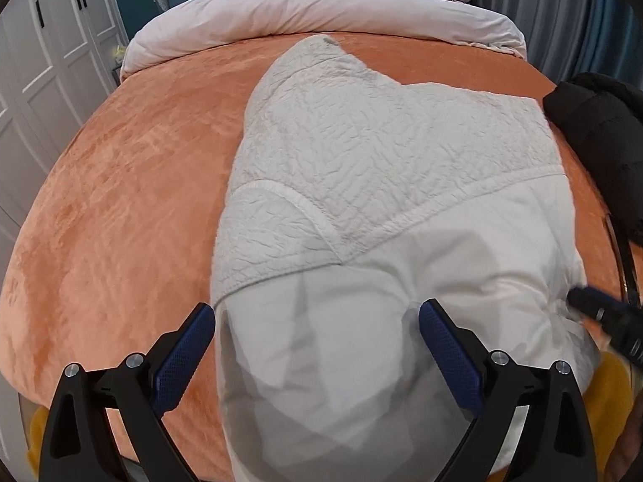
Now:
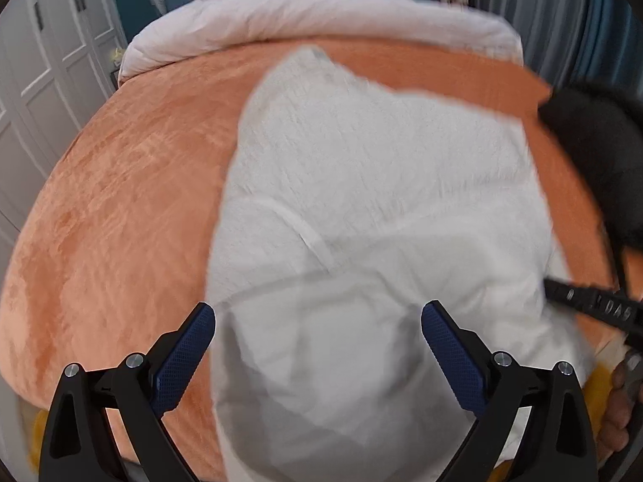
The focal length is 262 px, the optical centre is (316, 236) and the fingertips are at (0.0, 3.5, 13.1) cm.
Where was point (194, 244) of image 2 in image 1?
[199, 235]
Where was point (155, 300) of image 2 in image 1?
[157, 294]
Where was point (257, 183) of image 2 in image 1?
[266, 168]
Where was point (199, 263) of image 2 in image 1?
[204, 254]
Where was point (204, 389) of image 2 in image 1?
[209, 385]
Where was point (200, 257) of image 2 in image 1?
[205, 249]
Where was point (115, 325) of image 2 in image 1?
[116, 320]
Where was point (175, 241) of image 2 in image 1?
[179, 232]
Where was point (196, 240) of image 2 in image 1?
[200, 231]
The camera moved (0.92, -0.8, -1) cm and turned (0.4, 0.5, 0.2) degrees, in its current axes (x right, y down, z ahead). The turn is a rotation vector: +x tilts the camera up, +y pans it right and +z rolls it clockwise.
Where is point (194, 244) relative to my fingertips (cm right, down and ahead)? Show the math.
Match in image 1: (199, 235)
Lens distortion: small
Corrected for the turn = (199, 235) rotated by (-0.4, -0.5, -0.2) degrees = (196, 237)
Parallax in y = 237 - 244 = -7 px, too small to triangulate
Depth by eye: about 26.1 cm
Right of the camera: about -13.2 cm
Down from the camera: about 0.9 cm
From the fingertips = (right, down, depth) - fingertips = (-13.2, 0.9, 26.1) - (0.0, 3.5, 13.1) = (-13.2, -2.6, 13.0) cm
Would the fingertips close on that exact spot? no
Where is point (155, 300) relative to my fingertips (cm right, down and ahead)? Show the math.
Match in image 1: (157, 294)
Lens distortion: too large to triangulate
Depth by eye: about 22.6 cm
Right of the camera: about -16.6 cm
Down from the camera: about 6.6 cm
From the fingertips = (right, down, depth) - fingertips = (-16.6, 6.6, 22.6) - (0.0, 3.5, 13.1) = (-16.6, 3.1, 9.5) cm
Would the fingertips close on that exact spot? no
